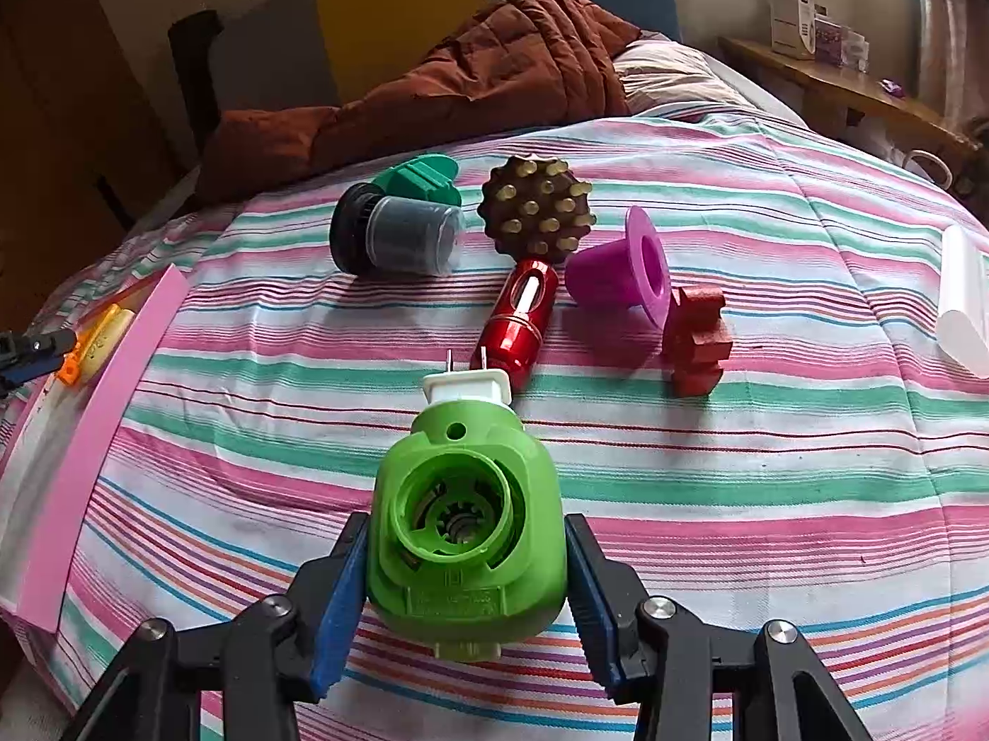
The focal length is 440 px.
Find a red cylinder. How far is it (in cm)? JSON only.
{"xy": [519, 316], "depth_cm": 17.6}
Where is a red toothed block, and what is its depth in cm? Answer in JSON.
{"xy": [696, 337], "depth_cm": 13.7}
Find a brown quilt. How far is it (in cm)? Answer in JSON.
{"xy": [469, 76], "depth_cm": 35.4}
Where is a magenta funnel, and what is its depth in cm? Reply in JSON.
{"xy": [625, 267], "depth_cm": 16.8}
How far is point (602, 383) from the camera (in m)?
0.18
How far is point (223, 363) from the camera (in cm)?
24.0
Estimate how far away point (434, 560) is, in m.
0.09
